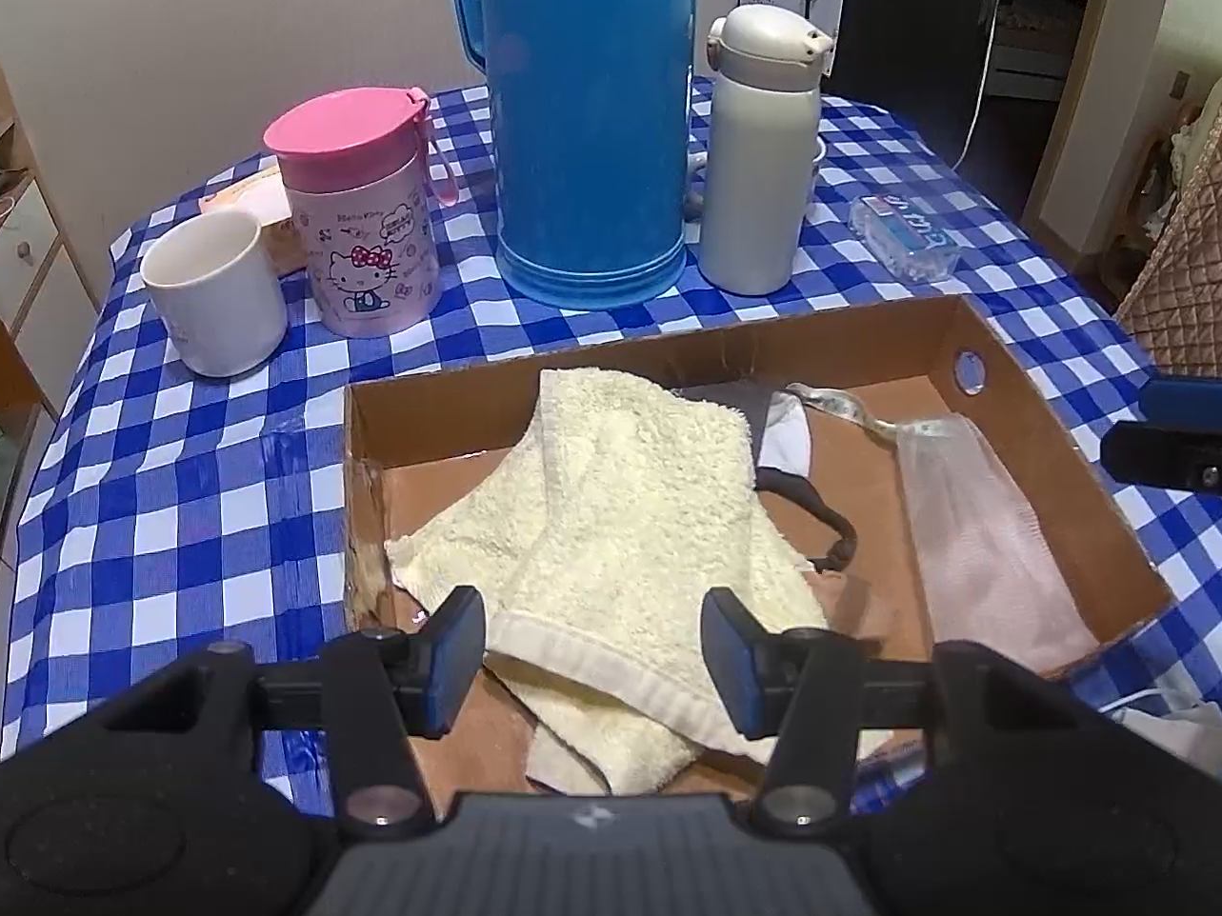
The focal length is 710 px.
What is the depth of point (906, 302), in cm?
35.7
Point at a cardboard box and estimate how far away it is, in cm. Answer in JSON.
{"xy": [424, 437], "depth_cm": 34.7}
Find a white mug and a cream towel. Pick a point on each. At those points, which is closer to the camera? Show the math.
White mug: pixel (233, 312), depth: about 38.0 cm
Cream towel: pixel (593, 545), depth: about 26.7 cm
Comparison: 26.7 < 38.0
Answer: cream towel
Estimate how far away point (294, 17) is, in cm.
86.9
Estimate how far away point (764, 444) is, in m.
0.353
